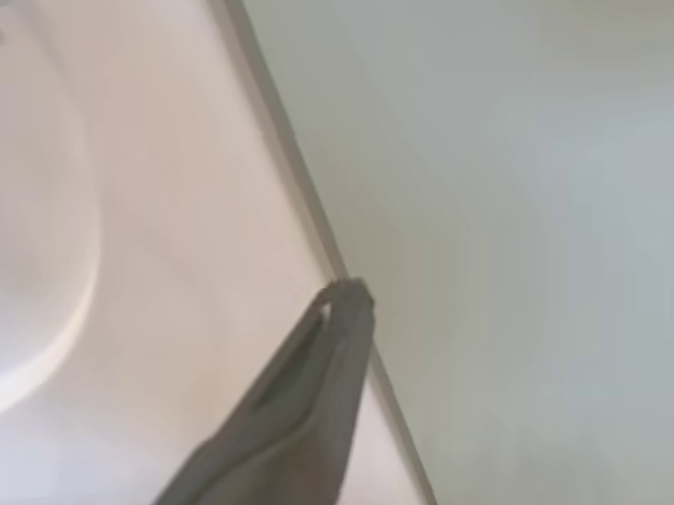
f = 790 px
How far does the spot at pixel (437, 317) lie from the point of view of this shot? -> 38.7cm
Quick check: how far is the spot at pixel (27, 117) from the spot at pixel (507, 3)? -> 22.3cm
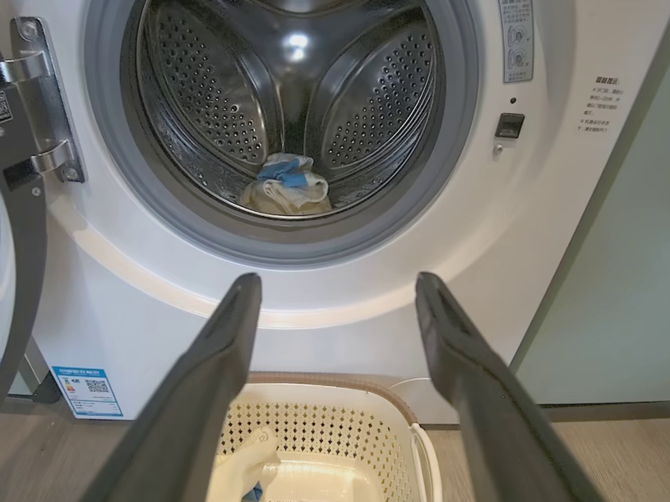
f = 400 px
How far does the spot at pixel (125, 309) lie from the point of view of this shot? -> 45.7cm
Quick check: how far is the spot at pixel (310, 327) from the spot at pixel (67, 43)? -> 36.3cm
